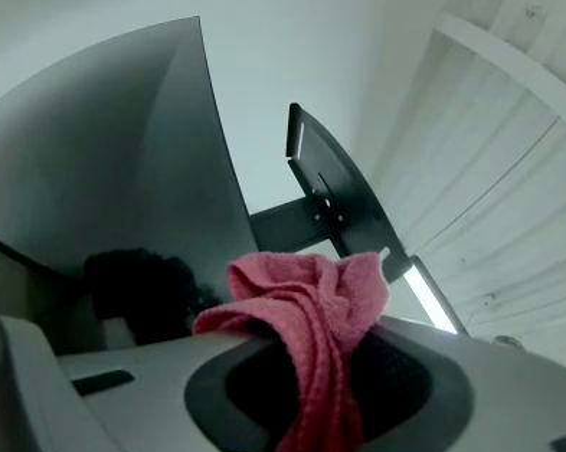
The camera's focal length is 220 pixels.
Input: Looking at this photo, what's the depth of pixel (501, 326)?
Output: 35.8 inches
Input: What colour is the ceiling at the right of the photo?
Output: The ceiling is white.
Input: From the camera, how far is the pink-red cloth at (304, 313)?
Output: 3.5 inches
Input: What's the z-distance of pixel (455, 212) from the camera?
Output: 43.0 inches
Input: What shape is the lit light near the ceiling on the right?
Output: The lit light is a long, narrow strip.
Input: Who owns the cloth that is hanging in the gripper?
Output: The photo can't show who owns the cloth.
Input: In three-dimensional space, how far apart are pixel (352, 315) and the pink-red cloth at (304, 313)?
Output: 0.8 inches
